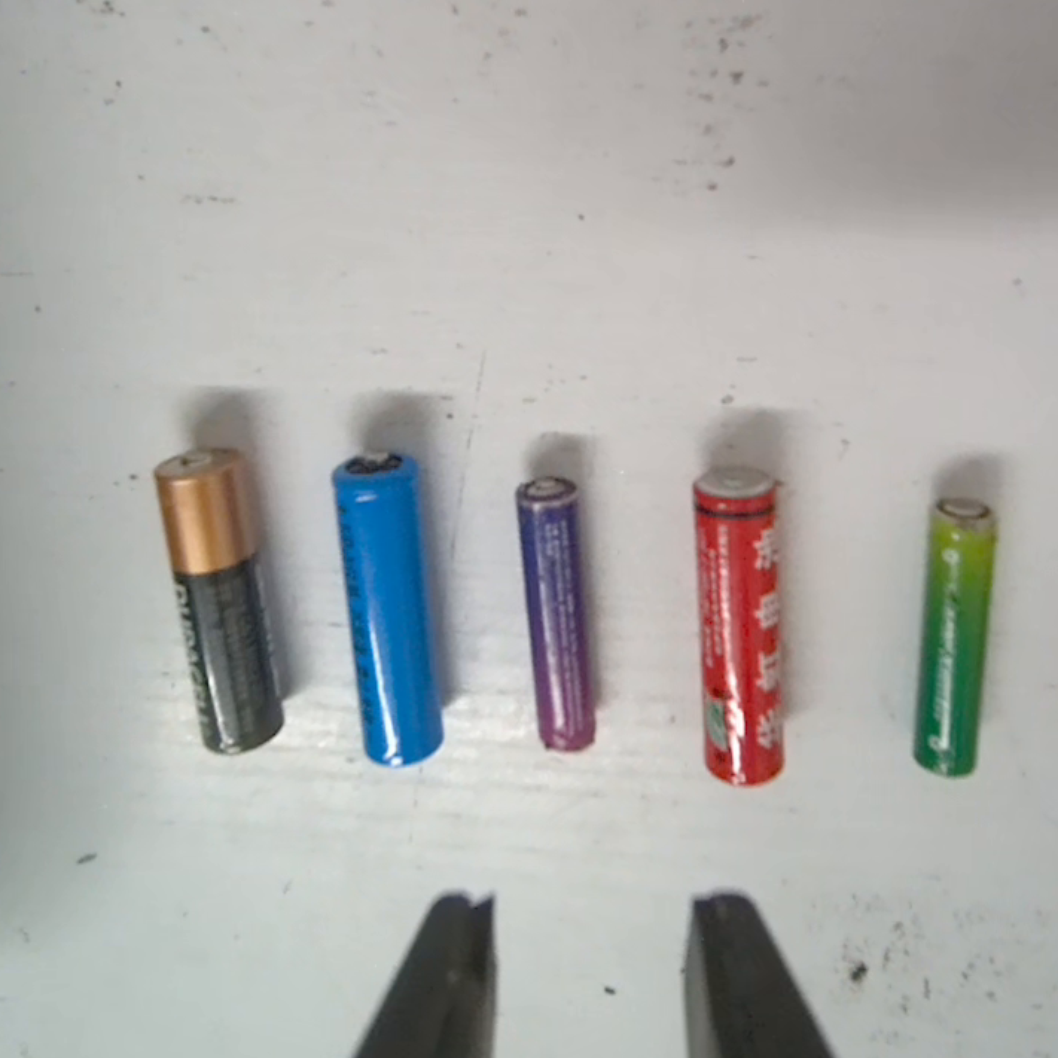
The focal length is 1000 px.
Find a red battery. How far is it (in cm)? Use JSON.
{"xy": [737, 545], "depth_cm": 15.5}
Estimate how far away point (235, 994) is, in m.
0.202
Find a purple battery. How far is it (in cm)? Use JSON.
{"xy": [549, 502], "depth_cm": 16.0}
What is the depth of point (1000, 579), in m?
0.165
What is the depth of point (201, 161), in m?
0.160
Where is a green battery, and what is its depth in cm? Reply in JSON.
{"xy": [956, 588], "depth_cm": 15.7}
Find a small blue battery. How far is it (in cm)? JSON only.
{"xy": [380, 514], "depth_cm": 15.9}
